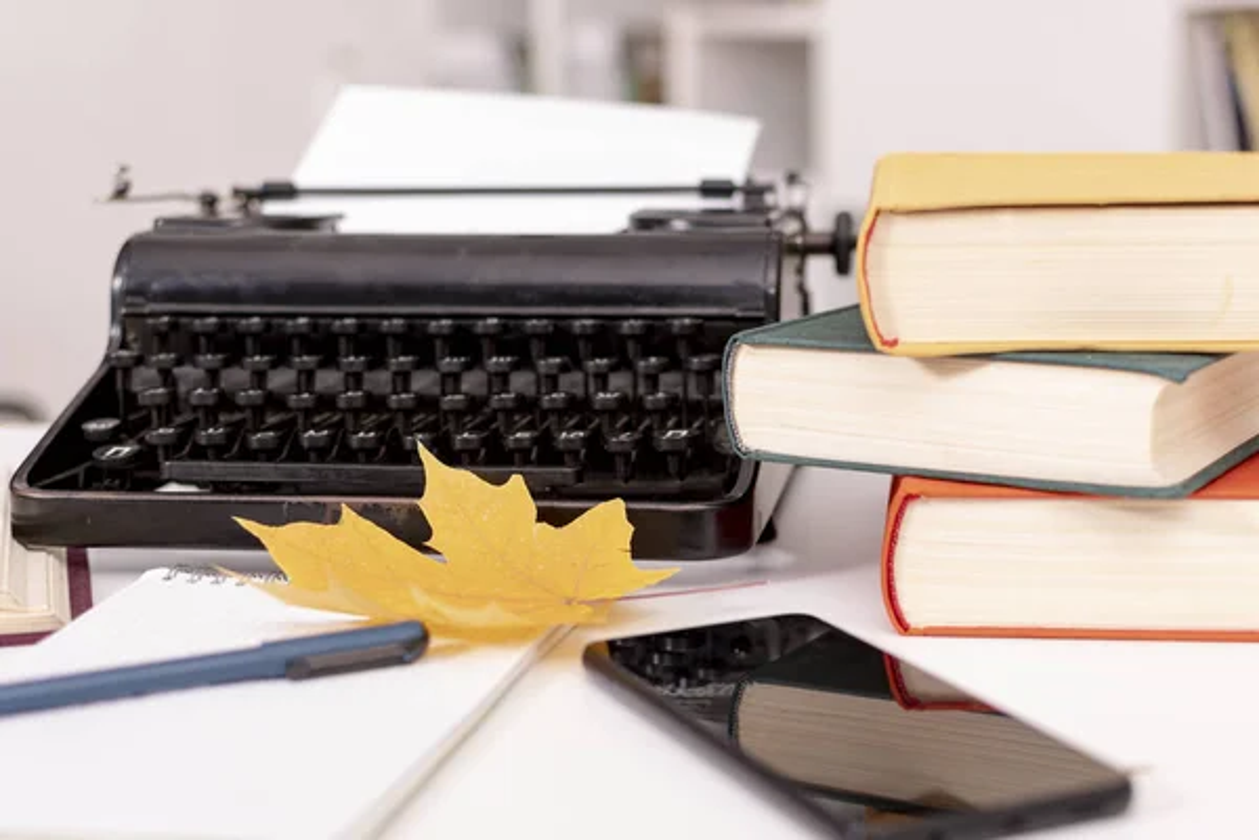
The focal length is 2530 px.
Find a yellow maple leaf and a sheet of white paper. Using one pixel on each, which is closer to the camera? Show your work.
Yellow maple leaf: pixel (468, 565), depth ≈ 79.7 cm
Sheet of white paper: pixel (513, 158), depth ≈ 120.0 cm
Depths: 79.7 < 120.0
Answer: yellow maple leaf
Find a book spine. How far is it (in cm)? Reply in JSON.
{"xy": [890, 561], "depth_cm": 79.7}
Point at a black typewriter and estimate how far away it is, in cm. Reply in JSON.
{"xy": [422, 366], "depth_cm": 99.5}
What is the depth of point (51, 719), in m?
0.73
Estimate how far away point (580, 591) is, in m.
0.80
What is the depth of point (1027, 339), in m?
0.79
